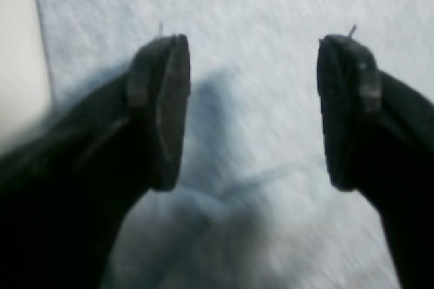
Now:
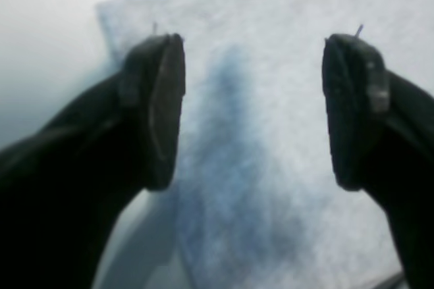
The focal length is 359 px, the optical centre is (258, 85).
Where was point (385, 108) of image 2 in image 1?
on the gripper
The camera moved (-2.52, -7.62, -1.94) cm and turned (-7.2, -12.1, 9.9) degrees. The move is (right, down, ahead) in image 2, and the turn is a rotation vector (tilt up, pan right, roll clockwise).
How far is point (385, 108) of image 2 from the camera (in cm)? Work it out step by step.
In image 1: it moves with the camera, so can't triangulate
Depth by eye ≈ 7.4 cm
